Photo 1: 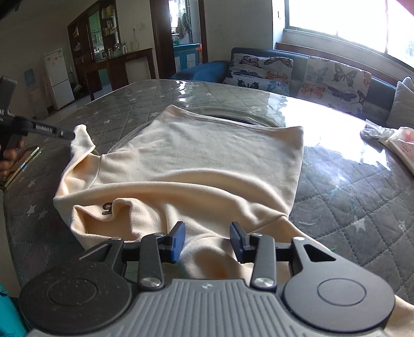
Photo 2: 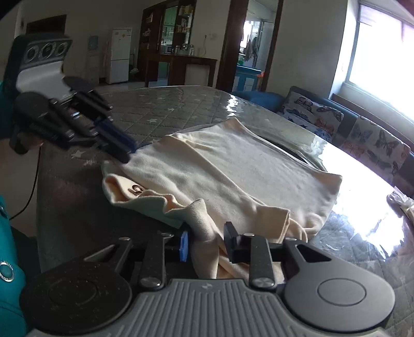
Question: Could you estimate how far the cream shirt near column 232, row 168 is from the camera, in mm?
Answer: Seen from the camera, the cream shirt near column 232, row 168 lies at a depth of 298 millimeters.

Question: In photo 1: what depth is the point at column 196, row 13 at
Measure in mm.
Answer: The point at column 196, row 13 appears at a camera distance of 3015 millimeters.

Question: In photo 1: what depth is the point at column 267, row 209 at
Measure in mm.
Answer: The depth of the point at column 267, row 209 is 168 millimeters.

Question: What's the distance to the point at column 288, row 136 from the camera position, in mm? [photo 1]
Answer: The scene depth at the point at column 288, row 136 is 291 millimeters.

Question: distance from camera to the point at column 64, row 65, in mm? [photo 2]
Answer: Relative to the camera, the point at column 64, row 65 sits at a depth of 2993 millimeters.

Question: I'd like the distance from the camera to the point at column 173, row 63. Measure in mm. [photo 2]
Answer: The point at column 173, row 63 appears at a camera distance of 2398 millimeters.

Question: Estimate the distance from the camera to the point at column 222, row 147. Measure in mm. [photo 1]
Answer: By my estimate, the point at column 222, row 147 is 294 millimeters from the camera.

